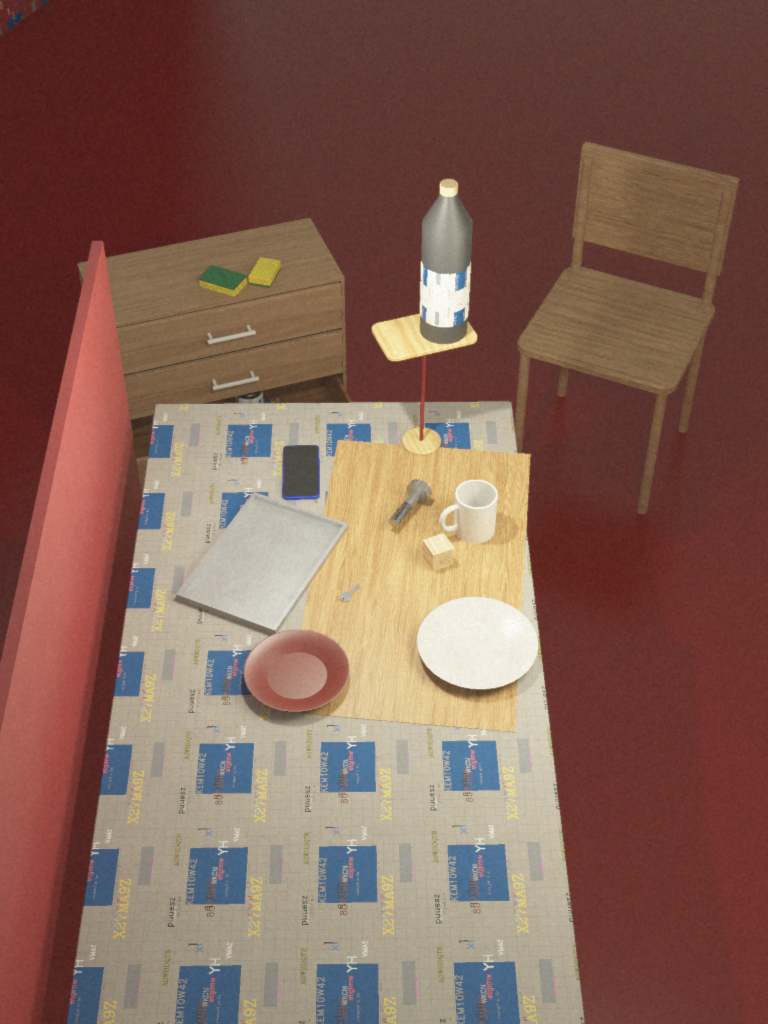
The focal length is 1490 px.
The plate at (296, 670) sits 2.52m from the camera.
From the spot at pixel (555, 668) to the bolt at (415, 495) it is 1.12m.
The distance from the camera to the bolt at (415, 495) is 2.79m.
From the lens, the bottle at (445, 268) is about 2.60m away.
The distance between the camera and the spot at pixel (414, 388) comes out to 4.54m.
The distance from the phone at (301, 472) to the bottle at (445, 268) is 0.51m.
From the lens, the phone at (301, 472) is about 2.87m away.
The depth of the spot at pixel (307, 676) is 2.51m.
